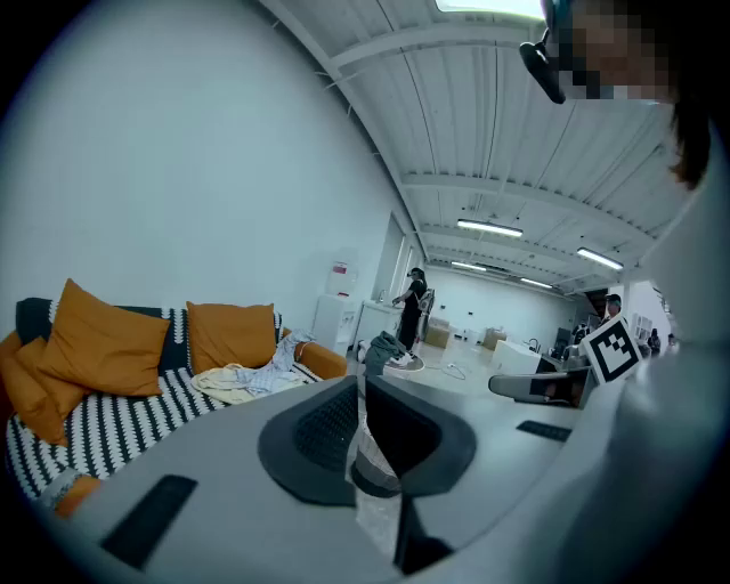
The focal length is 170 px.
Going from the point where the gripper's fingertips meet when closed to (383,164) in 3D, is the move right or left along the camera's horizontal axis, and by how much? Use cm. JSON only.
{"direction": "right", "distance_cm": 35.9}

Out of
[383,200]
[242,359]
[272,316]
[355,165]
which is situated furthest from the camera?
[383,200]

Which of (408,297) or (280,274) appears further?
(408,297)

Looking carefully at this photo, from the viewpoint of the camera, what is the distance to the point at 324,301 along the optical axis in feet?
5.139

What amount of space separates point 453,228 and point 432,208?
928mm

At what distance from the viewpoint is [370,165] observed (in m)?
1.841

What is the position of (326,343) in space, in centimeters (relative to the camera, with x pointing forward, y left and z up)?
(151.5, 28.7, -46.3)

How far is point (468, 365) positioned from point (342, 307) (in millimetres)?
2895

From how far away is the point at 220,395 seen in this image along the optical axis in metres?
0.531

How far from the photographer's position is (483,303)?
14.226 ft

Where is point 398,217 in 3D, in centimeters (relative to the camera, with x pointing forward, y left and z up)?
(302.6, -75.7, 143.0)

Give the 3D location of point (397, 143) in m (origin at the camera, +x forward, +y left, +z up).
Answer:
(1.732, -0.495, 1.899)

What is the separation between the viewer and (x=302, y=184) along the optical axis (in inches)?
45.07

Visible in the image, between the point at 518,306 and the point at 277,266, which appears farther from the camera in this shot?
the point at 518,306

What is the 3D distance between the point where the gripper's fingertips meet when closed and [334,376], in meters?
0.964

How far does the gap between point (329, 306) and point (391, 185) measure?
7.404 ft

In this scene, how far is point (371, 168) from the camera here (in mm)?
1876

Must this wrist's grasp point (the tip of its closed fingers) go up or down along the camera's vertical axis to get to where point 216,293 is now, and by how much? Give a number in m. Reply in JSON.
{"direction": "up", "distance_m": 0.051}

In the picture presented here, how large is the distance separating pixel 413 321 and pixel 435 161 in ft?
7.733

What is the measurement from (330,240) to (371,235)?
33.85 inches

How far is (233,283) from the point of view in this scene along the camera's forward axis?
89.5 centimetres

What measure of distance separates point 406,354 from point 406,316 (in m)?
1.422

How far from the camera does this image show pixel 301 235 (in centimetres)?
127.8

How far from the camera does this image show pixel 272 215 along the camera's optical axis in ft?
3.324

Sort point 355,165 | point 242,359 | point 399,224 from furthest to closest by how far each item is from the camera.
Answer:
point 399,224 > point 355,165 > point 242,359

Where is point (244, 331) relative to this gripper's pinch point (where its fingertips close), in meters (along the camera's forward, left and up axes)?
(0.720, 0.629, -0.156)
